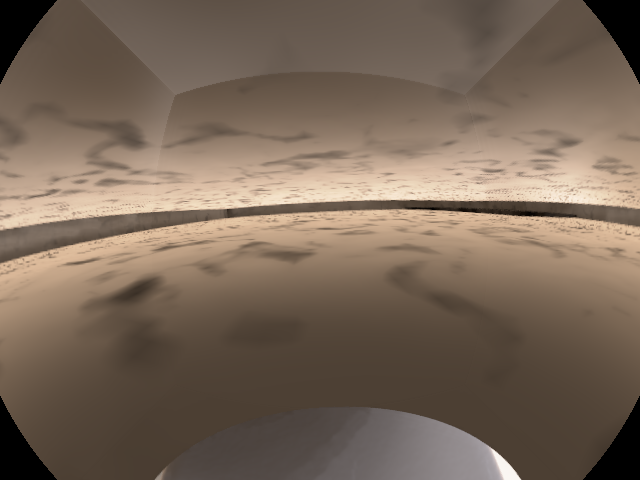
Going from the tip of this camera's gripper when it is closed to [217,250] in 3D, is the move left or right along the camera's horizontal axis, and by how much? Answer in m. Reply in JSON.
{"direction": "left", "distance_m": 0.049}

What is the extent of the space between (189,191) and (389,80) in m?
0.222

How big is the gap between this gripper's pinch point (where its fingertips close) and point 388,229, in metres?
0.057

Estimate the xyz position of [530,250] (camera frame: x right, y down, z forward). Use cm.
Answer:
(8.2, 0.4, 5.5)

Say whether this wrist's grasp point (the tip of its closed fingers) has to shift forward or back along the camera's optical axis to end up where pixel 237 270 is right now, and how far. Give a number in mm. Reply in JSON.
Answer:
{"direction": "back", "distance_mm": 73}

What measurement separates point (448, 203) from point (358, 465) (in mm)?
1157

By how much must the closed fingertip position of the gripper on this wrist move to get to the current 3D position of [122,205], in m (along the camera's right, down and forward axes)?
(-0.264, -0.070, 0.066)

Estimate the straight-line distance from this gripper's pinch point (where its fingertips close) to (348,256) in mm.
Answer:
64

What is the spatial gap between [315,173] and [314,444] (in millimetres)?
173

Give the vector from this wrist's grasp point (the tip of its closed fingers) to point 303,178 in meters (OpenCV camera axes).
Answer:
(-0.017, -0.081, 0.064)

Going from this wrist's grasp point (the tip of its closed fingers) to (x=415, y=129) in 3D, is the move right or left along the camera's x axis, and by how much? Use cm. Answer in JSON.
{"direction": "right", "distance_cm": 3.4}

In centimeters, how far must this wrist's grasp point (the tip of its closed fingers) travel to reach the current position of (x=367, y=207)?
86.2

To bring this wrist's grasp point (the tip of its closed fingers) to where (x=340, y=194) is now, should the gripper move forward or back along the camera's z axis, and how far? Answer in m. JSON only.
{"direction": "forward", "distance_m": 0.335}

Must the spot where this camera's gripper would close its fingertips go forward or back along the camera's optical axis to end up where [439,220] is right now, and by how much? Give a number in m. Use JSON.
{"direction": "forward", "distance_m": 0.081}

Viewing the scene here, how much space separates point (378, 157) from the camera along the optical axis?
11.6 centimetres

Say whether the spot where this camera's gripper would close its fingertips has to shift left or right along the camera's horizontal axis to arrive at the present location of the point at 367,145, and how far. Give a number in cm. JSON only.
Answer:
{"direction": "right", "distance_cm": 2.1}

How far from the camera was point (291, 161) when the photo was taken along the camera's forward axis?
12.0cm

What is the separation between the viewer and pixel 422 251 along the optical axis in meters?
0.070

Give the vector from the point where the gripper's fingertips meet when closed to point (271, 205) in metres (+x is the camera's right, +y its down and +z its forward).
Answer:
(-0.220, -0.180, 0.814)

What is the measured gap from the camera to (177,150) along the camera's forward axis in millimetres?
69
